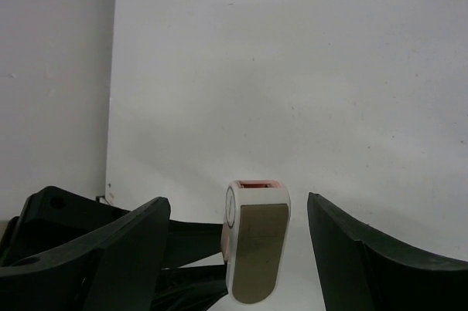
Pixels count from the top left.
The lateral move that lines the hand up with the block near <257, 245> is 0.9 cm to the right.
From the viewpoint of this photo, the block near <257, 245> is 14.7 cm away.
